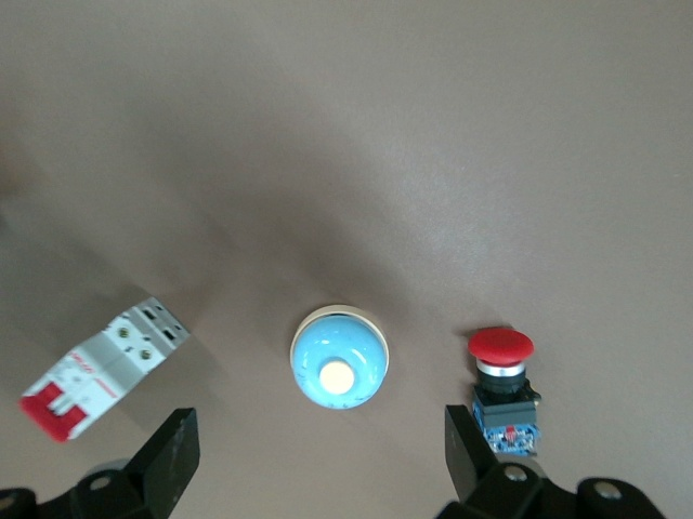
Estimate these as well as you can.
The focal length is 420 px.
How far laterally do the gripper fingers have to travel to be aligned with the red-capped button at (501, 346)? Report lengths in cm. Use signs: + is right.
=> 10.3
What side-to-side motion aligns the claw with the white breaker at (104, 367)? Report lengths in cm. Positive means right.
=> -12.0
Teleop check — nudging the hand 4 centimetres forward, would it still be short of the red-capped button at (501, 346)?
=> Yes
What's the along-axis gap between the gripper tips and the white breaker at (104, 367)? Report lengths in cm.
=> 6.1
